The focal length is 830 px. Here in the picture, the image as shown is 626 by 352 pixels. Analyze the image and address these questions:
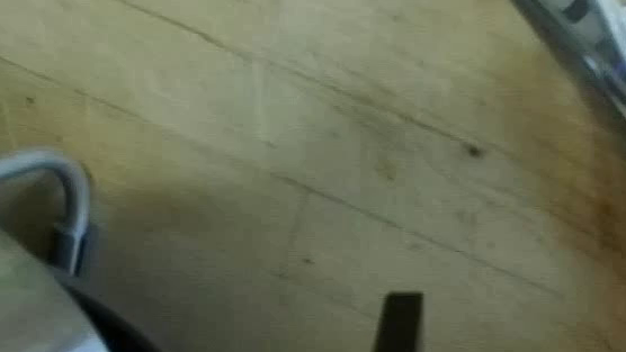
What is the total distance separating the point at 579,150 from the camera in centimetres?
16.4

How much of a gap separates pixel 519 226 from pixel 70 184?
101 millimetres

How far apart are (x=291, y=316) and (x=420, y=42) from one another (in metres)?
0.072

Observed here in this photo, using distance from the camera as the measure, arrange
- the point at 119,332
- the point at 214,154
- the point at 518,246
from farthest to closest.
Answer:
the point at 214,154 → the point at 518,246 → the point at 119,332

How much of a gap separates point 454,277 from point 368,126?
3.8 cm

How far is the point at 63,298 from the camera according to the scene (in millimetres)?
143

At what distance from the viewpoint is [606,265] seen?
16.7 centimetres

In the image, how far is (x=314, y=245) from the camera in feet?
0.623

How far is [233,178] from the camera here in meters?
0.193

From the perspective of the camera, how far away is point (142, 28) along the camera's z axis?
19.1cm

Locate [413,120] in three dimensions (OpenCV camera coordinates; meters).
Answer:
(0.021, -0.012, 0.175)

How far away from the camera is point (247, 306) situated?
200 millimetres

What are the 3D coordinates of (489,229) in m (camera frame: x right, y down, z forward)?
(0.038, 0.011, 0.174)

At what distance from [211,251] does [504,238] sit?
0.070 meters

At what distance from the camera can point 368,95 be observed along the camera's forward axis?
177 mm

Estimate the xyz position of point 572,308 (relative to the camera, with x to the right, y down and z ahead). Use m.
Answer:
(0.056, 0.029, 0.172)

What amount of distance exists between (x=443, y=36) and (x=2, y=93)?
105mm

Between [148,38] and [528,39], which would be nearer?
[528,39]

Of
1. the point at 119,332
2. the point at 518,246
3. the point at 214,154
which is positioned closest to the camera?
the point at 119,332

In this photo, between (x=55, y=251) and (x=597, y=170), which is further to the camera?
(x=55, y=251)

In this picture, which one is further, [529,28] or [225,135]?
[225,135]

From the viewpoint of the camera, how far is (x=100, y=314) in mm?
152
